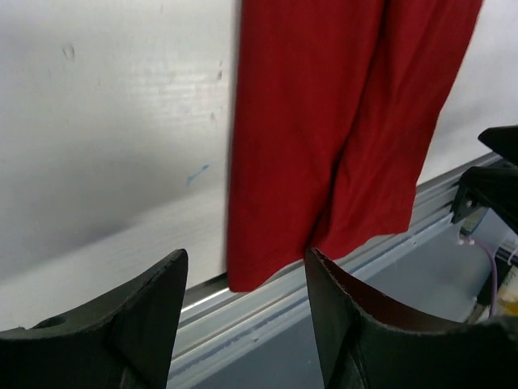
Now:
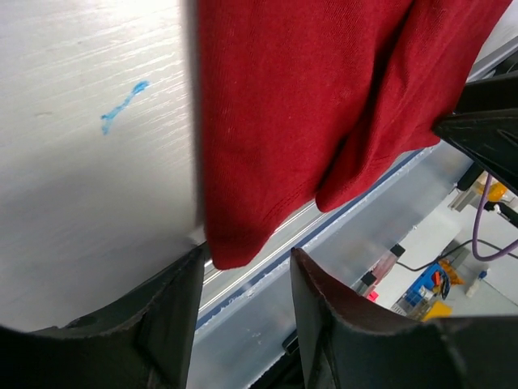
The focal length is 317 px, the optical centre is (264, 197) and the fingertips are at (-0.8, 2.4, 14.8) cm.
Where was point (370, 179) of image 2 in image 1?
[344, 247]
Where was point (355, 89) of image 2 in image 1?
[318, 181]
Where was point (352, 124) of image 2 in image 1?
[323, 205]
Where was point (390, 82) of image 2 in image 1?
[340, 178]
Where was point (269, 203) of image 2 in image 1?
[267, 248]
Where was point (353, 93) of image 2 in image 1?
[319, 185]
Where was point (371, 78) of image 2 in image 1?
[327, 176]
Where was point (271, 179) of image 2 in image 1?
[269, 230]
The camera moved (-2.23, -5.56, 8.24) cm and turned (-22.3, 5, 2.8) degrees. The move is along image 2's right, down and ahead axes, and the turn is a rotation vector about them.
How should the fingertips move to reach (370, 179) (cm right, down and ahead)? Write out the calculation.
Match in image 1: (344, 247)
Lens distortion: small
Without the rotation = (344, 247) rotated by (22.3, -5, -2.8) degrees = (315, 119)
Shift in y = 119 - 179 = -60 px
Pixels from centre = 119 - 197 = -78 px
Depth = (focal length * move down - pixels from centre * move ahead) / shift = (317 * (-5.56) - (-78) * 8.24) / (-60) = (-1762.52 - (-642.72)) / (-60) = -1119.8 / (-60) = 18.7 cm
Right of the camera = (x - centre x) * depth / focal length = (370 - 264) * 18.7 / 317 = 6.3 cm
Down from the camera = (y - centre y) * depth / focal length = (179 - 197) * 18.7 / 317 = -1.1 cm
Offset = (right, down, depth) - fingertips = (6.3, -1.1, 18.7) - (-0.8, 2.4, 14.8) = (7.1, -3.5, 3.9) cm
Is that point where the fingertips would close? no
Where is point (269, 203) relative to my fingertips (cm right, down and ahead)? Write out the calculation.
Match in image 1: (267, 248)
Lens distortion: small
Without the rotation = (267, 248) rotated by (22.3, -5, -2.8) degrees = (238, 123)
Shift in y = 123 - 203 = -80 px
Pixels from centre = 123 - 197 = -74 px
Depth = (focal length * move down - pixels from centre * move ahead) / shift = (317 * (-5.56) - (-74) * 8.24) / (-80) = (-1762.52 - (-609.76)) / (-80) = -1152.76 / (-80) = 14.4 cm
Right of the camera = (x - centre x) * depth / focal length = (269 - 264) * 14.4 / 317 = 0.2 cm
Down from the camera = (y - centre y) * depth / focal length = (203 - 197) * 14.4 / 317 = 0.3 cm
Offset = (right, down, depth) - fingertips = (0.2, 0.3, 14.4) - (-0.8, 2.4, 14.8) = (1.0, -2.1, -0.4) cm
Is that point where the fingertips would close? maybe
